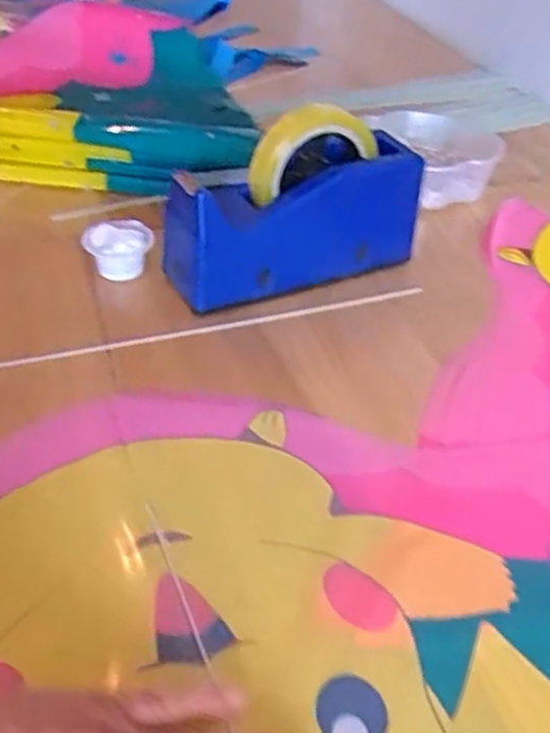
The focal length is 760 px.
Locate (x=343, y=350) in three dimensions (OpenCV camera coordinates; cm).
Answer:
(5.1, -1.2, 56.5)

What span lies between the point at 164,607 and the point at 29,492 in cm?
11.0

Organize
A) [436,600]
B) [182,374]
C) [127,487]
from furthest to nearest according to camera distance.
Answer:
[182,374]
[127,487]
[436,600]

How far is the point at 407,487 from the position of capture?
18.12 inches

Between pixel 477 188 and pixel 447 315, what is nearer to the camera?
pixel 447 315

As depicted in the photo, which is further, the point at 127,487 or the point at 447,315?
the point at 447,315

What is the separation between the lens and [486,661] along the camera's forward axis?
0.37 metres

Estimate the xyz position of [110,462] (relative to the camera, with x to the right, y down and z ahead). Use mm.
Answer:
(-98, 58, 461)

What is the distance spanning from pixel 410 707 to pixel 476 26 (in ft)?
4.33

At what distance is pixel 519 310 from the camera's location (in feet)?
2.01

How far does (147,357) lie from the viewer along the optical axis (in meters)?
0.55

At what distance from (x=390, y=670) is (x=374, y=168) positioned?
37.9 cm

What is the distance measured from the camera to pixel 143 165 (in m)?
0.72

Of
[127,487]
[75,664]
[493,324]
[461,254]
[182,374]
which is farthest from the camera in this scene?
[461,254]

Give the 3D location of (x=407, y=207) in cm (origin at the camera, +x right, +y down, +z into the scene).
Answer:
(10.7, -12.8, 61.4)

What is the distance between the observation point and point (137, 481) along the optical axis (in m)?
0.45

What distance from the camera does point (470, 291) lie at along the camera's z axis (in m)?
0.63

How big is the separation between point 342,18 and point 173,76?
0.56 m

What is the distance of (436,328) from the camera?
1.934 feet

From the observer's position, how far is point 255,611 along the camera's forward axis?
39.0 centimetres

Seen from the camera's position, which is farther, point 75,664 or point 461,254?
point 461,254

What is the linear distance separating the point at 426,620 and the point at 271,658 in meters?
0.08

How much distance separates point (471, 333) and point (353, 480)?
187mm
